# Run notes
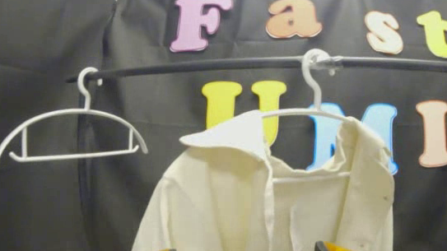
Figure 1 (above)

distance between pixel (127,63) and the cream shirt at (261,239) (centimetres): 112.8
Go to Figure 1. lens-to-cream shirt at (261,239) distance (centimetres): 26.1
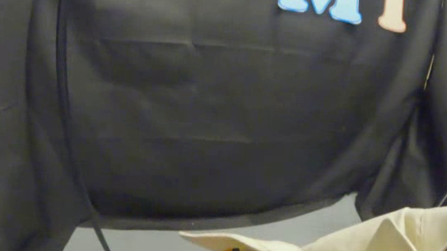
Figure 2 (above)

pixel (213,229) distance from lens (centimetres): 123.1
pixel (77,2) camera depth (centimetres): 72.8
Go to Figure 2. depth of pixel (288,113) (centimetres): 104.7
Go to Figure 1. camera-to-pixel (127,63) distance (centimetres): 116.0
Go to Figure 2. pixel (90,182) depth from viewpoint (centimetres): 107.2
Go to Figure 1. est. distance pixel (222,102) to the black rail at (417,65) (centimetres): 79.6
